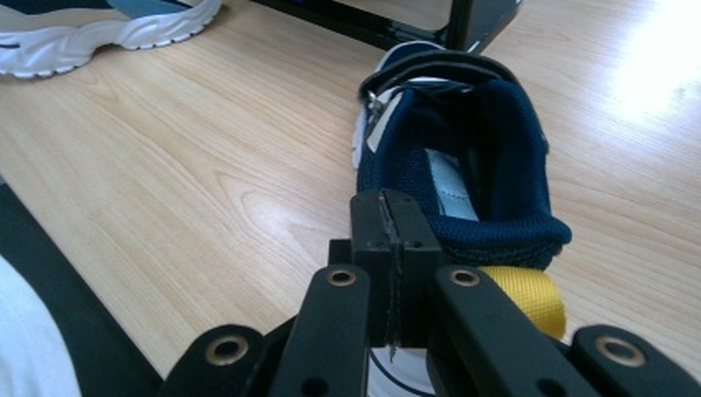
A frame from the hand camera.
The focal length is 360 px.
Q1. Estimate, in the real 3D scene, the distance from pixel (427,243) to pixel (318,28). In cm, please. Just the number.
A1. 32.6

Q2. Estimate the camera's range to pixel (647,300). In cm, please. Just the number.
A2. 18.1

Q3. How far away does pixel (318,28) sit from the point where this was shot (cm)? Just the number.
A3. 35.0

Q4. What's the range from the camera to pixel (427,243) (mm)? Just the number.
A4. 79

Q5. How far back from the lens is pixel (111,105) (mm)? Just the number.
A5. 306

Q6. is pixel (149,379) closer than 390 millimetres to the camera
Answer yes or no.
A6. yes

